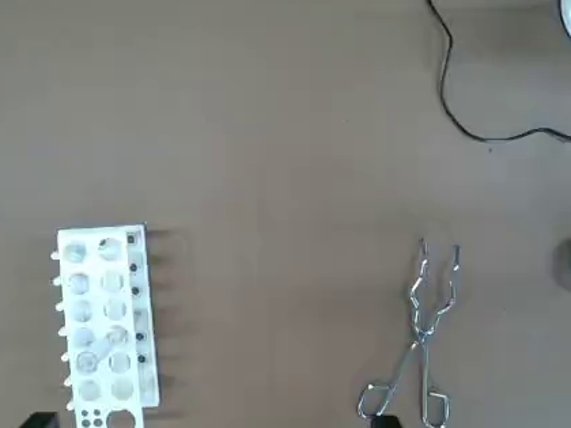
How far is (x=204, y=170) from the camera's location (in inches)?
24.06

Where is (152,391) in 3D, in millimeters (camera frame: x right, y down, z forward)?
(-160, 215, 613)

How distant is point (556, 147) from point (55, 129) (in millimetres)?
580

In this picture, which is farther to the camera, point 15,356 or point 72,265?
point 15,356

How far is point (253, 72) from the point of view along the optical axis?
61.0 centimetres

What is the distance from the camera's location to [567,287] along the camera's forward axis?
25.47 inches

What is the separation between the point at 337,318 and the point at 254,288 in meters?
0.106

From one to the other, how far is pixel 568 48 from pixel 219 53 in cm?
39.6

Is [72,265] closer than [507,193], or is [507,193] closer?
[72,265]

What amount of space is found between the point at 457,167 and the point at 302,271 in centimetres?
21.6

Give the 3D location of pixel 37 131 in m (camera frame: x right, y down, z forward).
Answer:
(-0.286, -0.096, 0.595)

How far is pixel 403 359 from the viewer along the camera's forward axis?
0.638 m

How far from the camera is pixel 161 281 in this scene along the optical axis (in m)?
0.613

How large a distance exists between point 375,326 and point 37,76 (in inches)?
19.30

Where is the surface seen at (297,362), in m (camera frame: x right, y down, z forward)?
(0.014, 0.179, 0.629)

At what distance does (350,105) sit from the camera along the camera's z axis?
2.032 ft

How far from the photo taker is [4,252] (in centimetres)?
59.9

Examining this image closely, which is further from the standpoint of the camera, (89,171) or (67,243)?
(89,171)

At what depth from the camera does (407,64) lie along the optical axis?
62.2 centimetres

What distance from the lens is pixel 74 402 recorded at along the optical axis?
1.707 ft

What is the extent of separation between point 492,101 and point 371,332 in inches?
11.87
